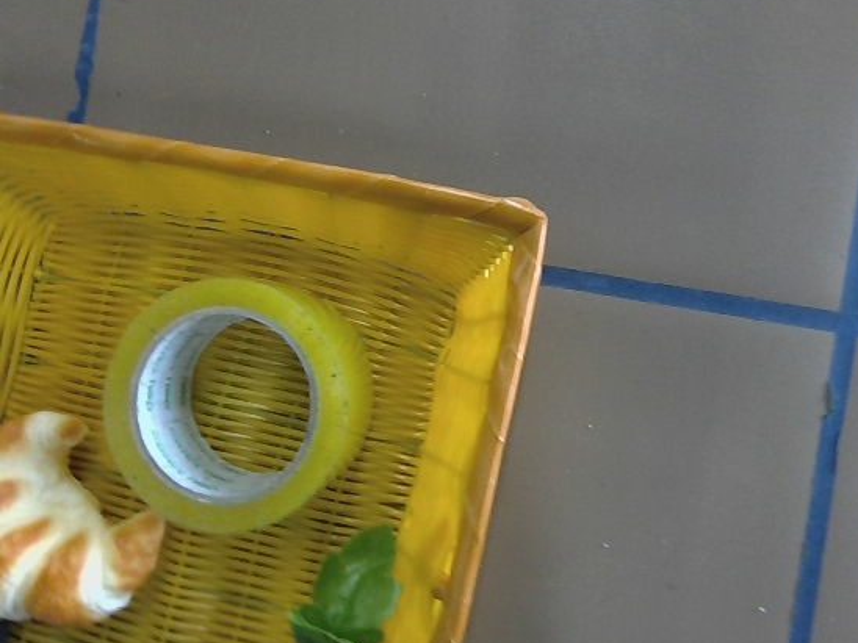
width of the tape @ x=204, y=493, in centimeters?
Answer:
11.2 cm
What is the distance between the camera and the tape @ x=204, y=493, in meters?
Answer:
0.311 m
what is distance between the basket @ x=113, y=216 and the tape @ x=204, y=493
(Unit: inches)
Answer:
5.9 in
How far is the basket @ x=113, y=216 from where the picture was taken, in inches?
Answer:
14.3 in
